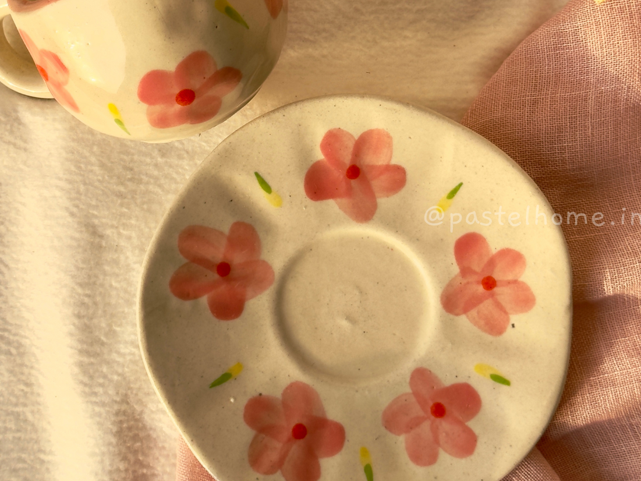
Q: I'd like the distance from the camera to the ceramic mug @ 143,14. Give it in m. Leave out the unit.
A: 0.324
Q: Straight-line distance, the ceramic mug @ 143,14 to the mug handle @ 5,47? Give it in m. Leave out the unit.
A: 0.073
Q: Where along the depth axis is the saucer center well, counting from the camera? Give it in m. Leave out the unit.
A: 0.369
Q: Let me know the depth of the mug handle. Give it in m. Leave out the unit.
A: 0.373
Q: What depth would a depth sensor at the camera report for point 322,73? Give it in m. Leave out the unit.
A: 0.408
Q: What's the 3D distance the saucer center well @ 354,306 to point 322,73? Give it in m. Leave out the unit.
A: 0.090
